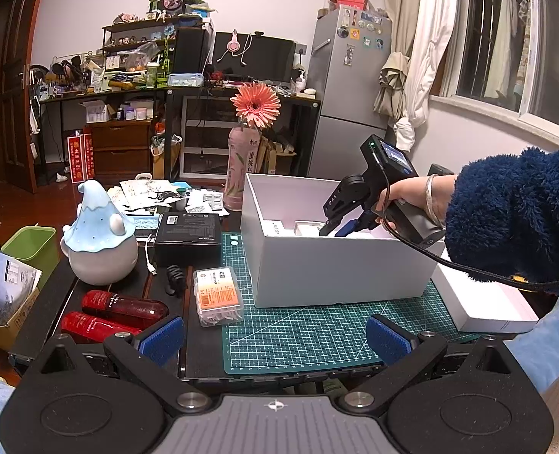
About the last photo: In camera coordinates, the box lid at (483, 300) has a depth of 44 cm.
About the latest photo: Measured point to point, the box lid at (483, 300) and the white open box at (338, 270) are 35 cm apart.
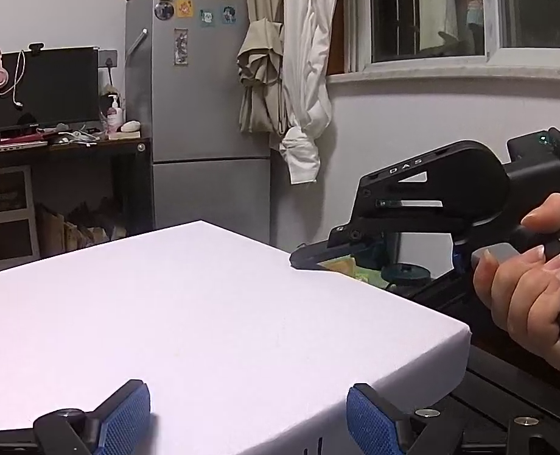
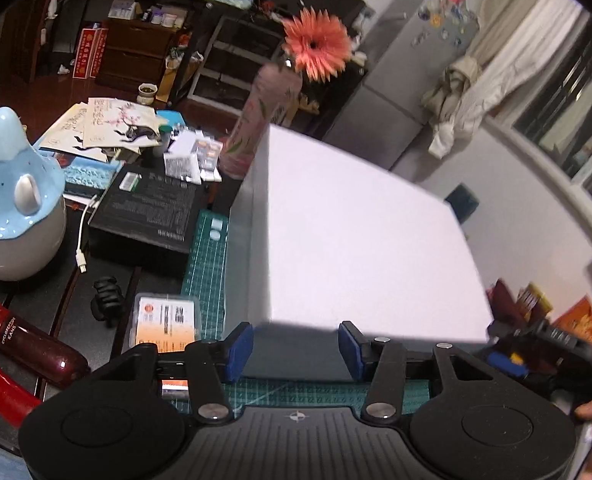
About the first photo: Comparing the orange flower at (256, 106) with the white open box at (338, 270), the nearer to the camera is the white open box.
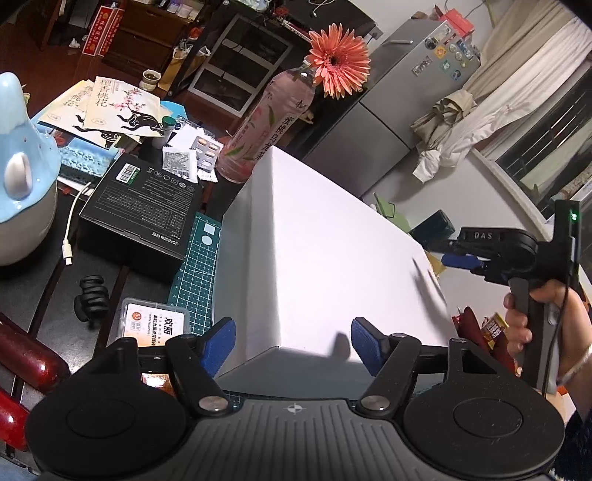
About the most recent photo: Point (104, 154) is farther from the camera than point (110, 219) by 4 cm.
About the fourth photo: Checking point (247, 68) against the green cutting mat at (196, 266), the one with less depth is the green cutting mat at (196, 266).
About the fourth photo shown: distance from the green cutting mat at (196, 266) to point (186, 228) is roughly 5 cm
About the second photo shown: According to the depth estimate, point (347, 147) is 156 cm from the camera.
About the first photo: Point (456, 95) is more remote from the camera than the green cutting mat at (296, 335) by 103 cm.
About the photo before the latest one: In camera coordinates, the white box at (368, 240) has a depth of 24 cm.
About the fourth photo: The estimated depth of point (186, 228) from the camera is 23 cm.
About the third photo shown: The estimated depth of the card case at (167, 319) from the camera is 19 cm.
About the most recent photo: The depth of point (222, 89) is 157 cm.
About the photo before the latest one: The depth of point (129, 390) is 6 cm.
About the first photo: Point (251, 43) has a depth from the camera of 176 cm.
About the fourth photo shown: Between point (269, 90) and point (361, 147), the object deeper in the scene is point (361, 147).
